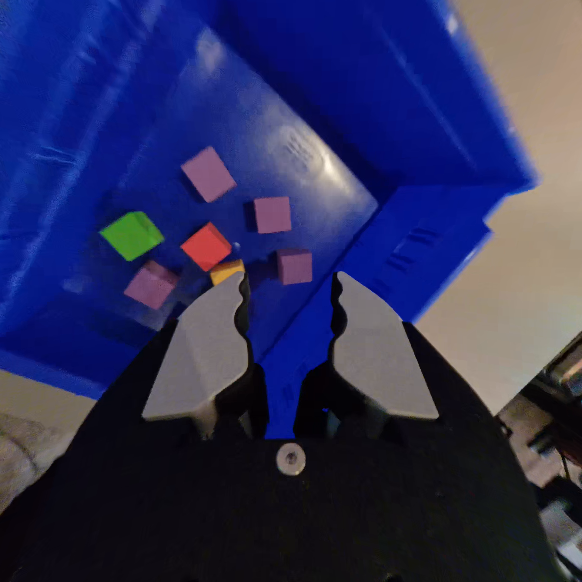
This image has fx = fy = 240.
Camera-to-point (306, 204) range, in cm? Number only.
21.3

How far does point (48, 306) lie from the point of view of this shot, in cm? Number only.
19.3

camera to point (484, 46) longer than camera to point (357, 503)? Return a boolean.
true

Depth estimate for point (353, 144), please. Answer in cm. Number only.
20.3

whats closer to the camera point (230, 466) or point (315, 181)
point (230, 466)

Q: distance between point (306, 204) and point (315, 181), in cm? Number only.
2.0

